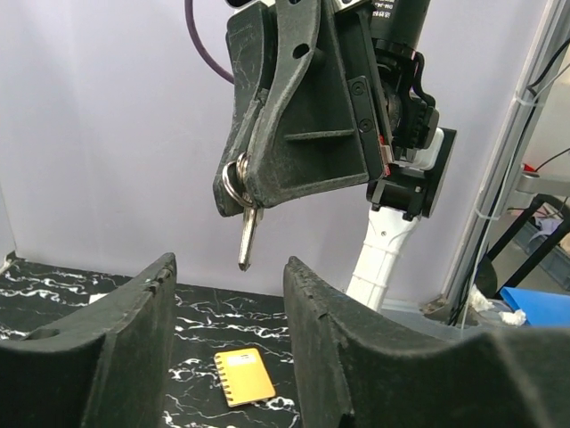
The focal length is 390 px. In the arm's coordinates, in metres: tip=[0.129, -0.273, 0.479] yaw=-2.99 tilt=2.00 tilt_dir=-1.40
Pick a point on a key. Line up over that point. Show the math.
Key: at (252, 213)
Spot straight below the gripper: (229, 263)
Offset right in the image ~ 0.007 m
Offset up in the image ~ 0.002 m
Image right, in the arm's axes = (cos(yaw), sin(yaw)) = (cos(-2.99), sin(-2.99)) = (-0.989, -0.151)
Image up, in the arm's axes = (-sin(yaw), cos(yaw)) = (0.151, -0.989)
Move = offset right * image right + offset up * image up = 0.007 * (-0.989, -0.151) + 0.002 * (0.151, -0.989) = (-0.007, -0.003) m
Target = tip + move = (0.129, -0.273) + (-0.007, -0.003) = (0.122, -0.276) m
Distance to move = sqrt((-0.007)**2 + (-0.003)**2) = 0.008 m
Already lined up (within 0.02 m)? 0.008 < 0.02, so yes
